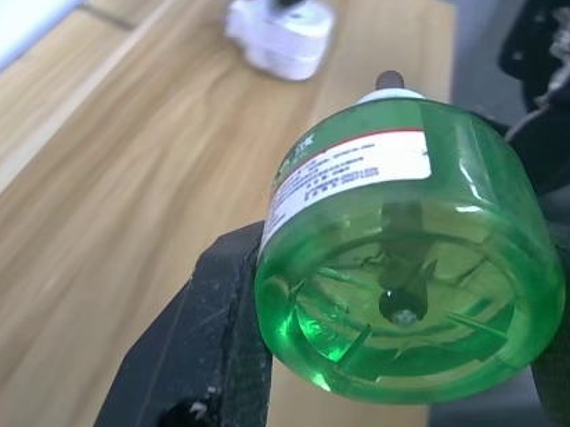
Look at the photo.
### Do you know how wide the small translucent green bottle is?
42 mm

